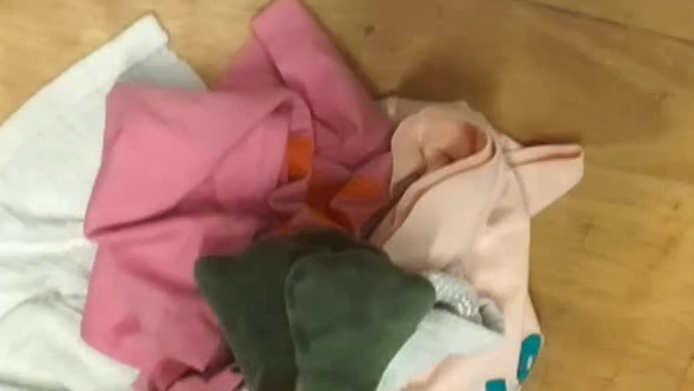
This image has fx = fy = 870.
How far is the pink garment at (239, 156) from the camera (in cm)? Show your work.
Physical size ~ 19.8 cm
Edges: (89, 342), (330, 45)
Size in pixels = sqrt((330 - 89)**2 + (342 - 45)**2) = 382 px
Depth = focal length * physical size / size in pixels = 870 * 19.8 / 382 = 45.1 cm
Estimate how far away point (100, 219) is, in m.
0.433
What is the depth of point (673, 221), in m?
0.509
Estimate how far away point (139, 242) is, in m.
0.429
